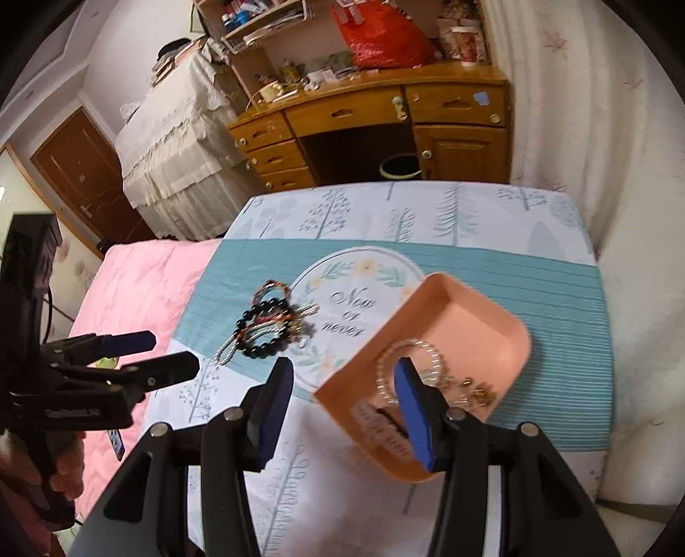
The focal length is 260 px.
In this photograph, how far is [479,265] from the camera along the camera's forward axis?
0.291 meters

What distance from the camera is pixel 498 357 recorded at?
0.754 ft

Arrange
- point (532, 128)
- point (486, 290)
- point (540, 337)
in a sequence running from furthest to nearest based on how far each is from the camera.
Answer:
point (532, 128), point (486, 290), point (540, 337)

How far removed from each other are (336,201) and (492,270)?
0.945ft

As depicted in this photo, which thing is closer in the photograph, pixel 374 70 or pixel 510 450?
pixel 510 450

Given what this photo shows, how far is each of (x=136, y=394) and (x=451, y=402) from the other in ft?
0.812

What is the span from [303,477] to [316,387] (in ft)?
0.348

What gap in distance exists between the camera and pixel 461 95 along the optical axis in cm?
58.6

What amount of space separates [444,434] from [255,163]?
54.23 inches

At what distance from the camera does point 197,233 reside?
166.1cm

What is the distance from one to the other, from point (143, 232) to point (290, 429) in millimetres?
3497

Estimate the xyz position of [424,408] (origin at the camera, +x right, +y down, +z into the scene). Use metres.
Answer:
(0.027, 0.038, 0.080)

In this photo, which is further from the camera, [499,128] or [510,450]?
[499,128]

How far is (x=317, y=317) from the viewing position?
1.084ft

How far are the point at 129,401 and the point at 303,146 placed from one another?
1.165 m

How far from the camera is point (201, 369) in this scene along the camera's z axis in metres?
0.350

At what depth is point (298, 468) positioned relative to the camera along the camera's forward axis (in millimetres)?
236

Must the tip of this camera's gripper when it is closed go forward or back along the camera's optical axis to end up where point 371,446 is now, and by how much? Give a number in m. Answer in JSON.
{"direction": "forward", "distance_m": 0.071}

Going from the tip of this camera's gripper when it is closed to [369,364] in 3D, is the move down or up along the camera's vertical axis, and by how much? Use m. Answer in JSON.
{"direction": "down", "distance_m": 0.032}

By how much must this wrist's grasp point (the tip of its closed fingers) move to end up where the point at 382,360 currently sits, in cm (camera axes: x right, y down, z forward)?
(3.9, 3.0, 13.3)

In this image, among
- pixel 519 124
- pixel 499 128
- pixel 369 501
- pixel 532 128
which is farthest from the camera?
pixel 499 128

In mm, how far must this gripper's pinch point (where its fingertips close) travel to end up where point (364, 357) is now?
120

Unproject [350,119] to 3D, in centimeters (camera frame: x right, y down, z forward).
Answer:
(2.5, -65.2, 81.5)

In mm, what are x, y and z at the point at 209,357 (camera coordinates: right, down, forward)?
(-204, 95, 355)

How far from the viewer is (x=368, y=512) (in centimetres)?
19.1

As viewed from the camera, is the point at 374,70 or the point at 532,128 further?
the point at 374,70

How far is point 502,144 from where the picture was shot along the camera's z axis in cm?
66.9
